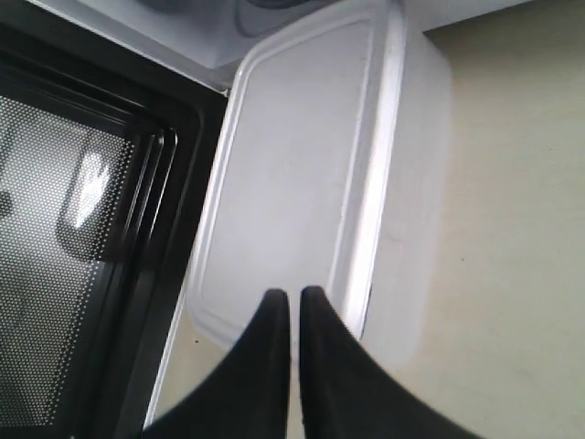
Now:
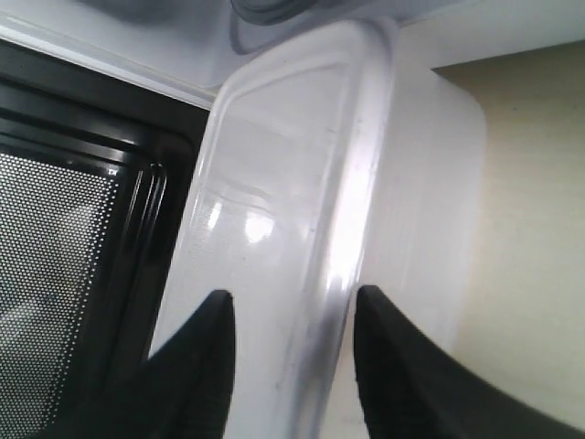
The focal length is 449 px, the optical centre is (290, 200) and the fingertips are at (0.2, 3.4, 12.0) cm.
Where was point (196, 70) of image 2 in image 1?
[204, 53]
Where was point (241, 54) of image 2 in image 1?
[249, 37]
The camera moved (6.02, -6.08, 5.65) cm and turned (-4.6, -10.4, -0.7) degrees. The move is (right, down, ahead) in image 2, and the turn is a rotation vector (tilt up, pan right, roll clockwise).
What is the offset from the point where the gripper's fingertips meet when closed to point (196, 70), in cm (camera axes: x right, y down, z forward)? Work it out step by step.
Same point in image 1: (204, 53)
Lens distortion: small
With the camera's turn undone = (204, 53) rotated by (4.6, 10.4, 0.7) degrees = (287, 14)
Disparity in x = 287 - 196 = 91 px
Pixels from centre = 287 - 290 = -3 px
Depth = (focal length * move right - pixels from centre * move ahead) / disparity = (449 * 6.02 - (-3) * 5.65) / 91 = (2702.98 - (-16.95)) / 91 = 2719.93 / 91 = 29.9 cm
Right of the camera = (x - centre x) * depth / focal length = (196 - 290) * 29.9 / 449 = -6.3 cm
Down from the camera = (y - centre y) * depth / focal length = (70 - 200) * 29.9 / 449 = -8.7 cm
Offset = (right, down, depth) - fingertips = (-6.3, -8.7, 29.9) - (0.2, 3.4, 12.0) = (-6.5, -12.1, 17.9) cm
Between the fingers? no
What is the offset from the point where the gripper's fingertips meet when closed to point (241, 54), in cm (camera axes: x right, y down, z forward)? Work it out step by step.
Same point in image 1: (249, 37)
Lens distortion: small
With the camera's turn undone = (249, 37) rotated by (4.6, 10.4, 0.7) degrees = (333, -5)
Disparity in x = 333 - 241 = 92 px
Pixels from centre = 333 - 290 = 43 px
Depth = (focal length * move right - pixels from centre * move ahead) / disparity = (449 * 6.02 - 43 * 5.65) / 92 = (2702.98 - 242.95) / 92 = 2460.03 / 92 = 26.7 cm
Right of the camera = (x - centre x) * depth / focal length = (241 - 290) * 26.7 / 449 = -2.9 cm
Down from the camera = (y - centre y) * depth / focal length = (54 - 200) * 26.7 / 449 = -8.7 cm
Offset = (right, down, depth) - fingertips = (-2.9, -8.7, 26.7) - (0.2, 3.4, 12.0) = (-3.1, -12.1, 14.7) cm
Between the fingers? no
